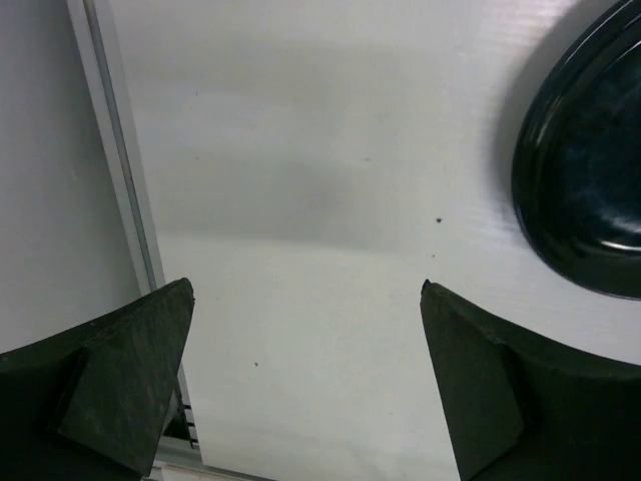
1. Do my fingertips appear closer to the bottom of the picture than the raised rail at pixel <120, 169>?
Yes.
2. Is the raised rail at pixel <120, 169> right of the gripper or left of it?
I'm going with left.
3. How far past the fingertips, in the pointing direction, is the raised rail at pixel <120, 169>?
About 10.5 cm.
